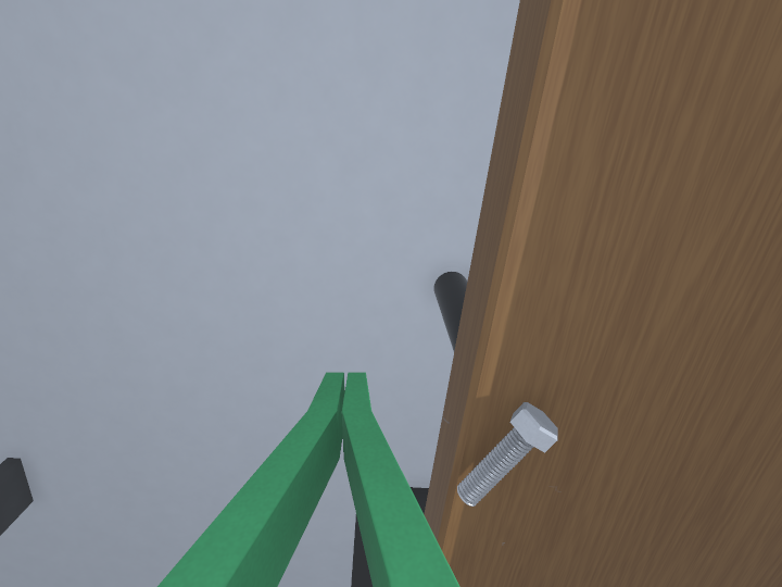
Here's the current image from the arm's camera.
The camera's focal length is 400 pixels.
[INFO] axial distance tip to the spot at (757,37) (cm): 1.0
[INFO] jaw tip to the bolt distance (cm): 5.3
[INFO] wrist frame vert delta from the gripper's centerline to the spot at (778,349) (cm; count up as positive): +0.6
